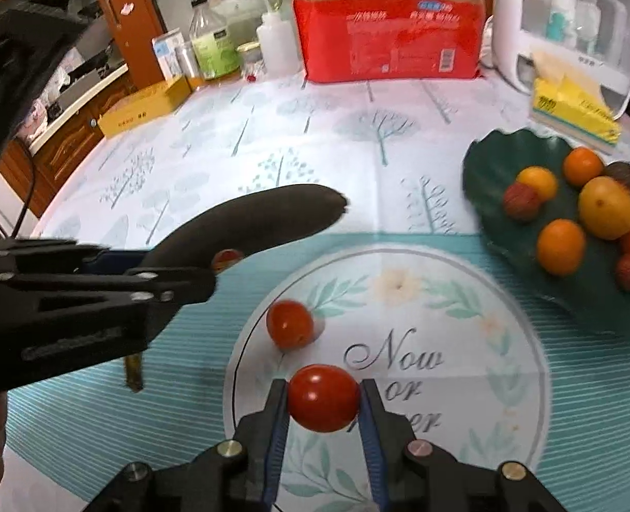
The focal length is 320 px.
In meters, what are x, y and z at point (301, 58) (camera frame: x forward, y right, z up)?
(0.493, -0.026, 0.361)

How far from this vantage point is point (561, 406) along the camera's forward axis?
0.132m

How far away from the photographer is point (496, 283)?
192 millimetres

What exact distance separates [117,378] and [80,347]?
165mm

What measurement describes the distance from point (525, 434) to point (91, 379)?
310 millimetres

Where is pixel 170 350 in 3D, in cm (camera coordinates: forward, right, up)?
(19.9, -10.3, -6.4)

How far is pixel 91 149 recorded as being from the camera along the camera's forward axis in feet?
3.935

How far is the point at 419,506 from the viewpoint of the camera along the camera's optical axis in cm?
5.5

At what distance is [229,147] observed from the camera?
0.355 m

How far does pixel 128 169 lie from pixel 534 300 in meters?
0.495

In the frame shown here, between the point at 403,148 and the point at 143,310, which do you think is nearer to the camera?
the point at 143,310

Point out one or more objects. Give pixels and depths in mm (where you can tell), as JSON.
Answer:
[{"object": "yellow tissue pack", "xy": [574, 110]}, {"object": "red package", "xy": [392, 38], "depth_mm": 367}, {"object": "white appliance", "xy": [574, 17]}, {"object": "red cherry tomato", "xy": [324, 398], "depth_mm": 105}, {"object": "dark green leaf-shaped plate", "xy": [492, 193], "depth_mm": 232}, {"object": "yellow box", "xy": [145, 107], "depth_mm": 485}]

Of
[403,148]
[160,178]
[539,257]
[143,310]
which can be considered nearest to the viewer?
[143,310]

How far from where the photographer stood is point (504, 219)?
0.707ft

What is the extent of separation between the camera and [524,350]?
15.9 cm

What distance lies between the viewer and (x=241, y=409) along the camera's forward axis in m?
0.167

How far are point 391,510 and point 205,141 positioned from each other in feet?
1.380

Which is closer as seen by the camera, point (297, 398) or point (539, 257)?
point (297, 398)
